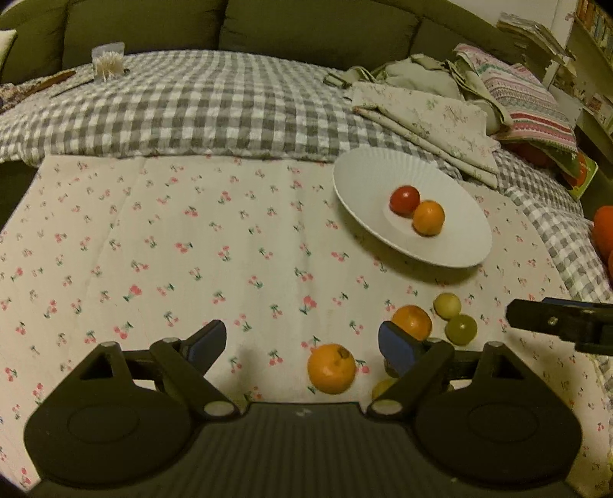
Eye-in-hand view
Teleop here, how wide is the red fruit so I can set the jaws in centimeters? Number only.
3.4

